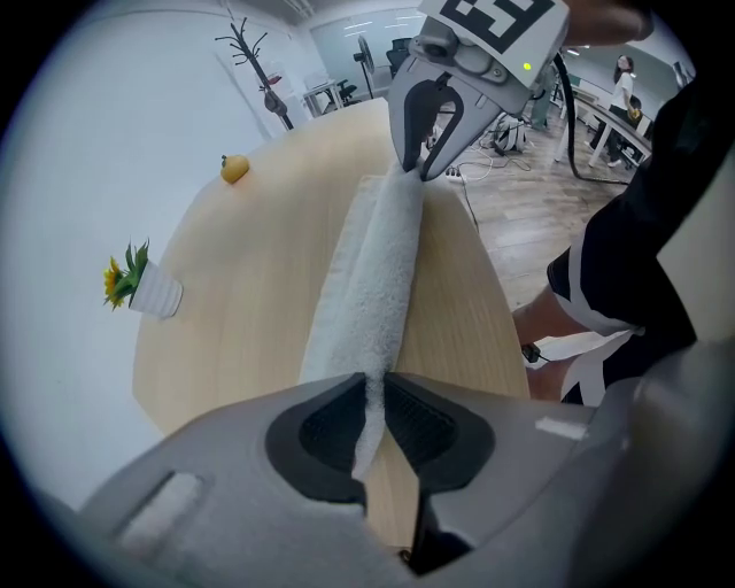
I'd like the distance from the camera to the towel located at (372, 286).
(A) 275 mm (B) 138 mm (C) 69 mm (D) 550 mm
B
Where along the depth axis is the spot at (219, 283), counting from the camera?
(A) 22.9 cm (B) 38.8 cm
A
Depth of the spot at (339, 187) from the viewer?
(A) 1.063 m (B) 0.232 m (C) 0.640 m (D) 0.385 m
B
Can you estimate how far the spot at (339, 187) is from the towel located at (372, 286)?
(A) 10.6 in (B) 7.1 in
B
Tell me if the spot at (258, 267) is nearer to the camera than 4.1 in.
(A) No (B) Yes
A
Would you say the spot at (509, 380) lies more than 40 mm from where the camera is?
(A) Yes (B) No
A
